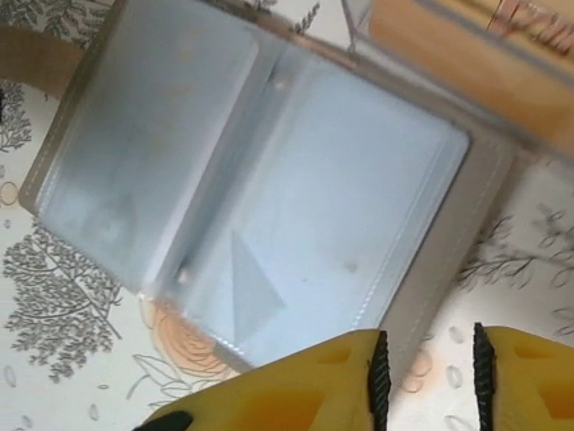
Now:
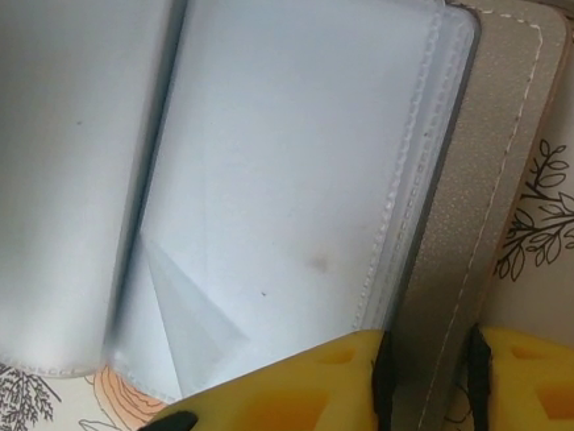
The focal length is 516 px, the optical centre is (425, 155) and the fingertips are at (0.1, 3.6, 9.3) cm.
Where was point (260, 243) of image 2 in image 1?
[309, 247]
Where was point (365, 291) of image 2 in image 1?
[375, 288]
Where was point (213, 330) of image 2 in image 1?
[265, 298]
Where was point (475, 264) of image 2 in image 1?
[443, 278]
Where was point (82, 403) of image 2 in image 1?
[139, 342]
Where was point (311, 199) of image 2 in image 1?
[348, 226]
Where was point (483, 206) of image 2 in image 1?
[453, 245]
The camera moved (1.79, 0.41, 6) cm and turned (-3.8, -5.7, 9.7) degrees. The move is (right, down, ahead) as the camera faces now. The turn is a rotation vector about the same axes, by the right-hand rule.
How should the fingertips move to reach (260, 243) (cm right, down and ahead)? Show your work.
Match in image 1: (309, 247)
Lens distortion: small
Without the rotation = (309, 247) rotated by (3.8, 5.7, -9.7) degrees = (376, 224)
Shift in x = 376 - 260 = 116 px
Pixels from centre = 376 - 425 = -49 px
Depth = (focal length × move right - pixels from centre × move ahead) / shift = (516 × 1.79 - (-49) × 6) / 116 = (923.64 - (-294)) / 116 = 1217.64 / 116 = 10.5 cm
Right of the camera = (x - centre x) × depth / focal length = (260 - 425) × 10.5 / 516 = -3.4 cm
Down from the camera = (y - centre y) × depth / focal length = (243 - 155) × 10.5 / 516 = 1.8 cm
From the fingertips = (right, down, depth) - fingertips = (-3.4, 1.8, 10.5) - (0.1, 3.6, 9.3) = (-3.5, -1.8, 1.2) cm
If I closed now, would that point be between the fingertips? no
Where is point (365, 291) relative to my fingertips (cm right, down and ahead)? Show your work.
Match in image 1: (375, 288)
Lens distortion: small
Without the rotation = (375, 288) rotated by (3.8, 5.7, -9.7) degrees = (446, 254)
Shift in x = 446 - 365 = 81 px
Pixels from centre = 446 - 425 = 21 px
Depth = (focal length × move right - pixels from centre × move ahead) / shift = (516 × 1.79 - 21 × 6) / 81 = (923.64 - 126) / 81 = 797.64 / 81 = 9.8 cm
Right of the camera = (x - centre x) × depth / focal length = (365 - 425) × 9.8 / 516 = -1.1 cm
Down from the camera = (y - centre y) × depth / focal length = (291 - 155) × 9.8 / 516 = 2.6 cm
From the fingertips = (right, down, depth) - fingertips = (-1.1, 2.6, 9.8) - (0.1, 3.6, 9.3) = (-1.2, -1.0, 0.5) cm
If I closed now, would that point be between the fingertips? maybe
